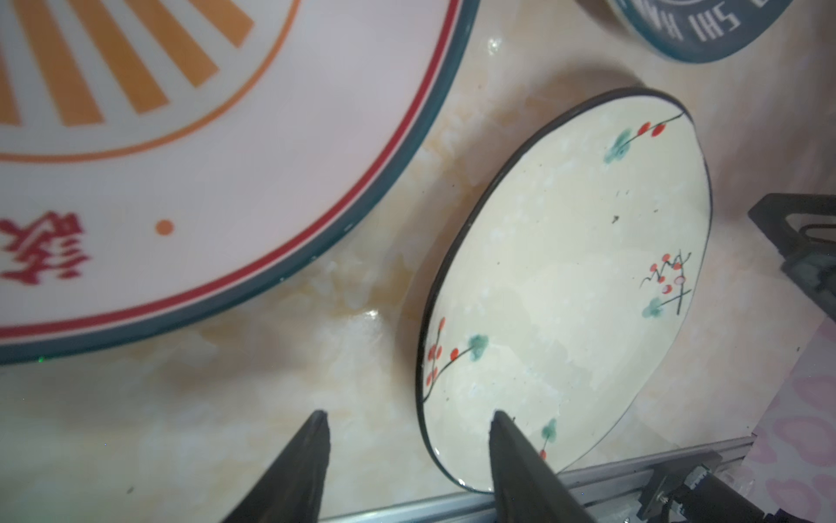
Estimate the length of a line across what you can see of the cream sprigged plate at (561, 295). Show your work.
True span ≈ 18.6 cm
Edges: (447, 474), (681, 104)
Span in the image = √((681 - 447)² + (474 - 104)²) = 438 px
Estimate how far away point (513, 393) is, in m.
0.162
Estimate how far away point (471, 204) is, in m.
0.123
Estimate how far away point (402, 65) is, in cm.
7.8
